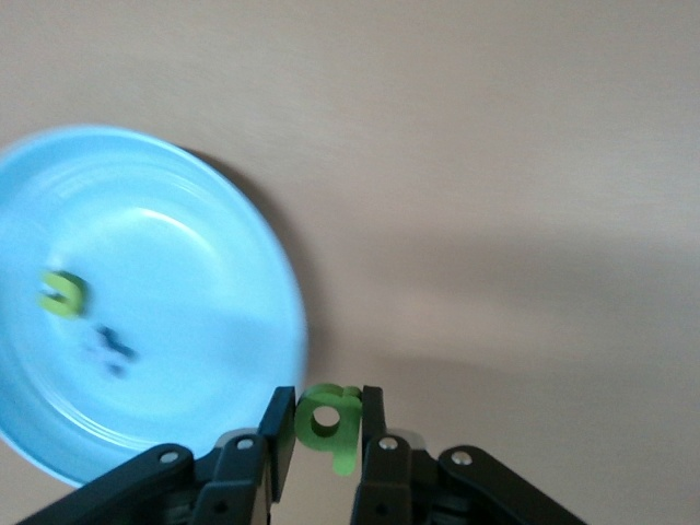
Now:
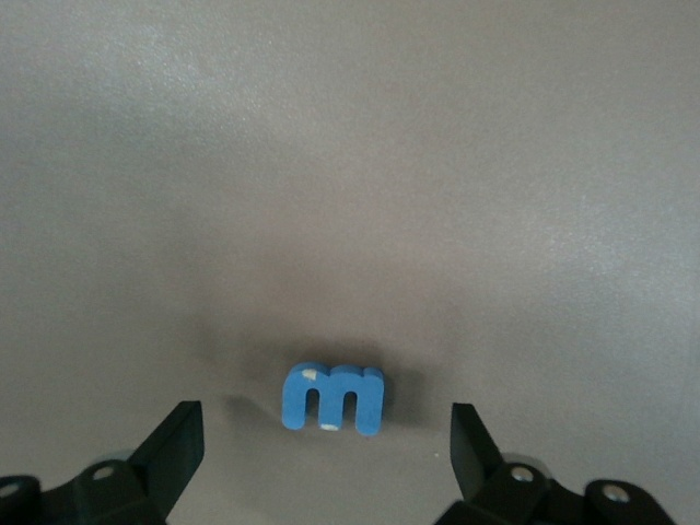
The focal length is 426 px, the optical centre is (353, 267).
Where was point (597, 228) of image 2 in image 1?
out of view
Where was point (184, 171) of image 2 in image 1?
[623, 376]
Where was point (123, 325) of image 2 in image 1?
[587, 482]
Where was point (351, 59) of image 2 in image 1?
out of view
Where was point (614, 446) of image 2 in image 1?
out of view
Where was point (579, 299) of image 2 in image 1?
out of view
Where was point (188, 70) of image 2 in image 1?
[620, 313]
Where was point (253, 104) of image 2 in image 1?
[669, 325]
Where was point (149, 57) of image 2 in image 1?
[591, 310]
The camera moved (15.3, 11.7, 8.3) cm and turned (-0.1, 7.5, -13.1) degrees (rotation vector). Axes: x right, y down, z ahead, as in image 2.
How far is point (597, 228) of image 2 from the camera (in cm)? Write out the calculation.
Same point in image 1: out of view, so can't triangulate
Estimated depth ≈ 15.0 cm
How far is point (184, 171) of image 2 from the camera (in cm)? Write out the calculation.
Same point in image 1: (623, 376)
Lens distortion: small
Corrected for the turn = (623, 376) rotated by (0.1, -7.5, 13.1) degrees = (522, 417)
Disparity in x = 522 - 184 = 338 px
Pixels from centre = 522 - 353 = 169 px
Depth = (focal length × move right - pixels from centre × move ahead) / disparity = (426 × 15.3 - 169 × 8.3) / 338 = (6517.8 - 1402.7) / 338 = 5115.1 / 338 = 15.1 cm
